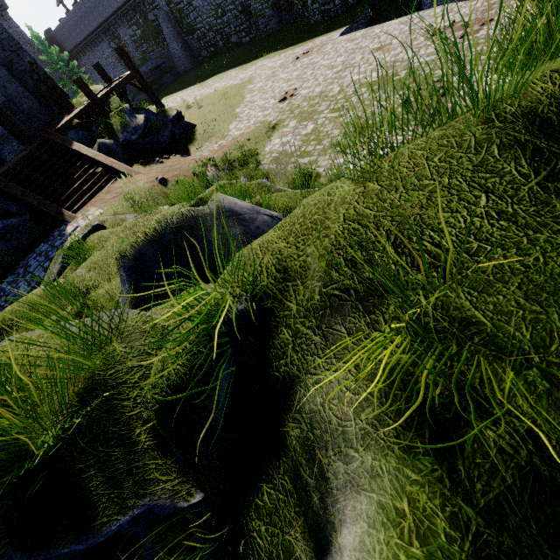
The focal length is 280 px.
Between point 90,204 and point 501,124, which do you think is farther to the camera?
point 90,204

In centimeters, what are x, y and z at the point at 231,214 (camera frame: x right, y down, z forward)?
(-79, -105, 453)

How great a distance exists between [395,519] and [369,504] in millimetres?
117

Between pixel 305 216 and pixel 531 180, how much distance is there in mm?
1252

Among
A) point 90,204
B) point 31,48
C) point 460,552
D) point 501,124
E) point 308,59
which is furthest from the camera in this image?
point 31,48

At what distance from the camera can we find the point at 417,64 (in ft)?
34.9

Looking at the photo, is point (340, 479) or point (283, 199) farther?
point (283, 199)

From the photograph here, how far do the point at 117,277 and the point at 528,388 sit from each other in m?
5.98

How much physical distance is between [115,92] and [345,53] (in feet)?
39.8

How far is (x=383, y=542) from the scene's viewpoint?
1.09m

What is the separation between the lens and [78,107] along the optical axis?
49.6 feet

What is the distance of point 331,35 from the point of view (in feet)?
57.1

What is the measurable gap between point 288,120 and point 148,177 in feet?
21.7

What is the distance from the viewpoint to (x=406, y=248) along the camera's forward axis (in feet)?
4.93

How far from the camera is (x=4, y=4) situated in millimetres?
35594

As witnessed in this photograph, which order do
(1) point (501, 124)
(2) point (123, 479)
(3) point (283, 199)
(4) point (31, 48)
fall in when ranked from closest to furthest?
(1) point (501, 124) < (2) point (123, 479) < (3) point (283, 199) < (4) point (31, 48)

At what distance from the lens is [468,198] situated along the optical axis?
1.47 m

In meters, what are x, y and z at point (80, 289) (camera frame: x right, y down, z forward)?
(-3.66, 0.17, 5.15)

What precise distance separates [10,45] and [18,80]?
161cm

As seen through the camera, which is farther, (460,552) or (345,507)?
(345,507)

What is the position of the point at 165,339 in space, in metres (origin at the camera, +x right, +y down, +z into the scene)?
(-1.00, 0.52, 2.44)

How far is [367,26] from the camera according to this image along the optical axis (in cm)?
1568

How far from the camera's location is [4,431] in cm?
184
